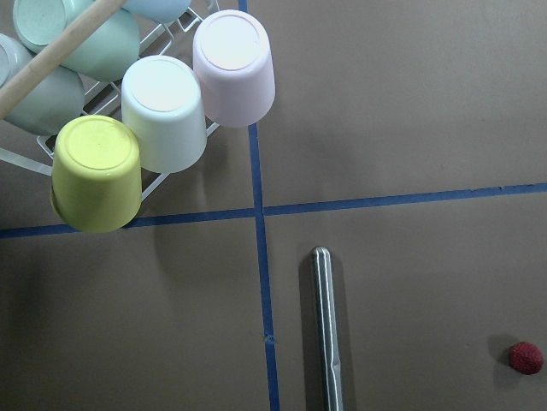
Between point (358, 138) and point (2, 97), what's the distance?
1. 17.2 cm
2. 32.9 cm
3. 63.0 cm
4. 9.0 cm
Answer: 2. 32.9 cm
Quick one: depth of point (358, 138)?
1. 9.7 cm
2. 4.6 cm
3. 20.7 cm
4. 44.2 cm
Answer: 4. 44.2 cm
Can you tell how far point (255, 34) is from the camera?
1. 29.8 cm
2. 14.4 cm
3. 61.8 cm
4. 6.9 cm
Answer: 1. 29.8 cm
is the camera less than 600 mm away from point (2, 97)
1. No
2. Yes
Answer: 2. Yes
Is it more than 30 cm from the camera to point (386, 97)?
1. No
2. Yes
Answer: 2. Yes
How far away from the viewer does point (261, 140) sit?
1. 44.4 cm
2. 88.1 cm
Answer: 1. 44.4 cm
